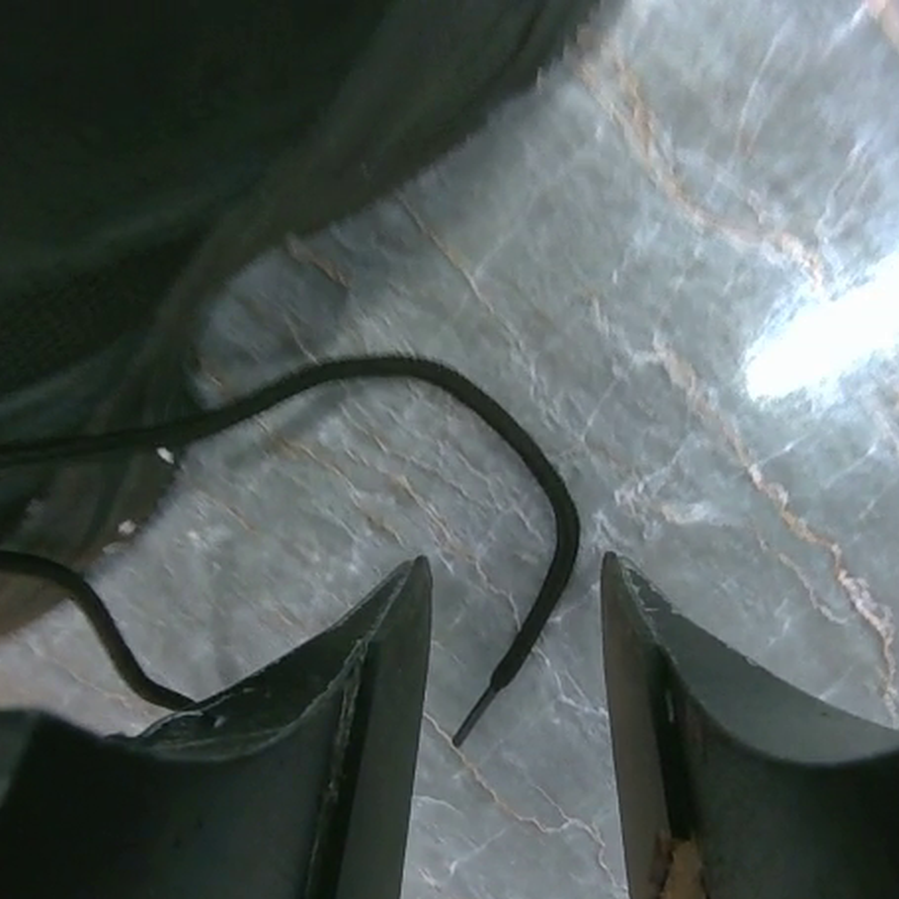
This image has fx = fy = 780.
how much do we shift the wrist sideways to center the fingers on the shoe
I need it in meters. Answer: left by 0.039 metres
